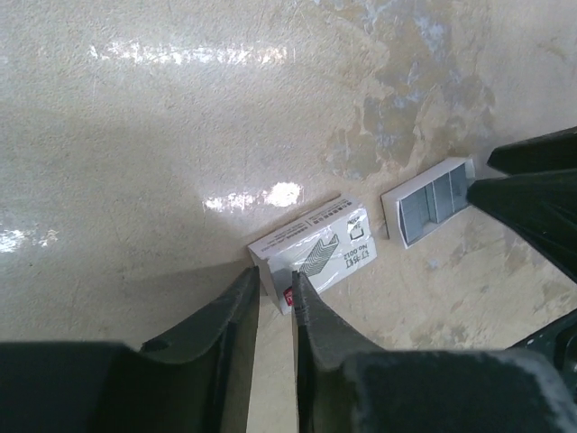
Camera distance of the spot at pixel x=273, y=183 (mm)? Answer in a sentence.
The range from the camera to the spot at pixel x=273, y=183 is 154mm.
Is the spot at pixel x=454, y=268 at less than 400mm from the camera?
Yes
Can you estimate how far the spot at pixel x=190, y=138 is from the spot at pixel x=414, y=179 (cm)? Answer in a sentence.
A straight line from the spot at pixel x=414, y=179 to the spot at pixel x=190, y=138 would be 12.0cm long.
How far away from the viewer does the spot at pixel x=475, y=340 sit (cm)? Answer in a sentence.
Measured from the camera, the spot at pixel x=475, y=340 is 27.0cm away.
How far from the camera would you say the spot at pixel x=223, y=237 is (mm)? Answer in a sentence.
The distance from the camera to the spot at pixel x=223, y=237 is 150mm.
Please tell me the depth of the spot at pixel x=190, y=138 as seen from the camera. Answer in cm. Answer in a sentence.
Seen from the camera, the spot at pixel x=190, y=138 lies at a depth of 13.3cm.
